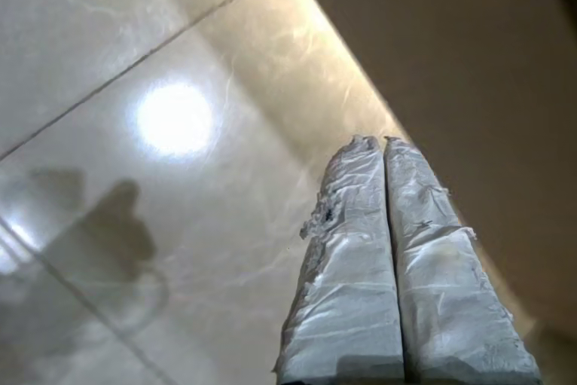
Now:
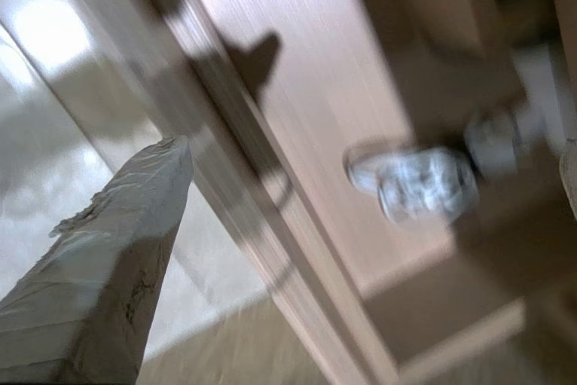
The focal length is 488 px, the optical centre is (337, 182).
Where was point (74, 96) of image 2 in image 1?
[68, 266]
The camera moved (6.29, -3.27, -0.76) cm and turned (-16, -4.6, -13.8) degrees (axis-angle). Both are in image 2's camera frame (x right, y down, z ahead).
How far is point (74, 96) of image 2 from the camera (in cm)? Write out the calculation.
In image 1: (68, 266)
Lens distortion: small
With the camera's turn undone = (68, 266) rotated by (16, 4.6, 13.8) degrees = (119, 69)
Disparity in x = 119 − 74 = 45 px
Pixels from centre = 119 − 337 = -218 px
Depth = (focal length × move right − pixels from centre × move ahead) ÷ disparity = (488 × 6.29 − (-218) × (-0.76)) ÷ 45 = (3069.52 − 165.68) ÷ 45 = 2903.84 ÷ 45 = 64.5 cm
